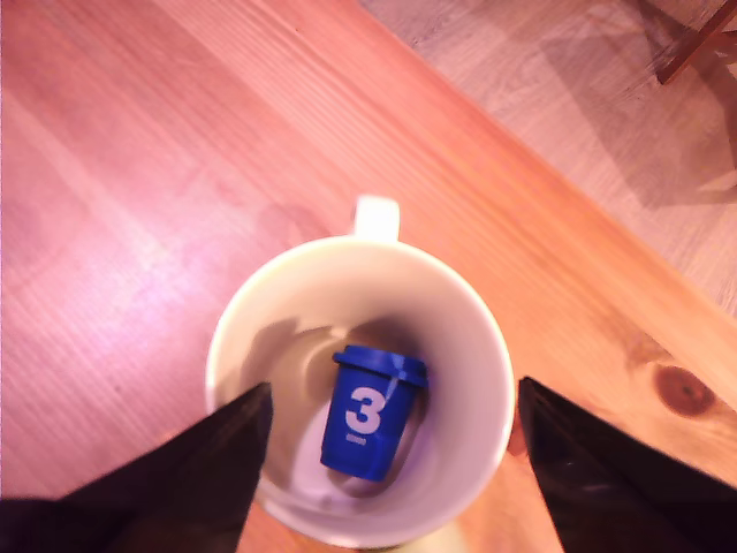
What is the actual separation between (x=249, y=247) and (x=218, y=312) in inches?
1.26

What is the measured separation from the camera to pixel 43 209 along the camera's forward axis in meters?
0.217

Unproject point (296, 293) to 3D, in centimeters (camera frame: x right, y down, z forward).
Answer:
(-2.3, 0.4, 16.0)

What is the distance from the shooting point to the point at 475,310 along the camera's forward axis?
0.488ft

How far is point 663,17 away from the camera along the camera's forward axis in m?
1.431

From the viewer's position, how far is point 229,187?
0.771ft

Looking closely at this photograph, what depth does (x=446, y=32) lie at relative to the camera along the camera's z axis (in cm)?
127.9

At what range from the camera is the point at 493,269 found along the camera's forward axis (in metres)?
0.243

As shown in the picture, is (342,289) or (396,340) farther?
(396,340)

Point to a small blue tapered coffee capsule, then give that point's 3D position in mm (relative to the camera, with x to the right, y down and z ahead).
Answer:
[372,414], at (0, 45, 173)

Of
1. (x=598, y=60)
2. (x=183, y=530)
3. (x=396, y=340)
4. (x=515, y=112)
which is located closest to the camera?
(x=183, y=530)

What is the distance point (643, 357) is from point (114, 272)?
0.234m

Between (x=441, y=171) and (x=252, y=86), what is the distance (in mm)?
101

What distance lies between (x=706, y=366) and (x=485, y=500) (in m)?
0.126

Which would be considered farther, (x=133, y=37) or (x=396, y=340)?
(x=133, y=37)

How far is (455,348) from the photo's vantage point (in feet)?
0.532

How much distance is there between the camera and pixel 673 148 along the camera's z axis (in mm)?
1268

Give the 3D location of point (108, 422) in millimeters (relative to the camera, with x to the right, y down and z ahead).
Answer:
(-97, 52, 193)
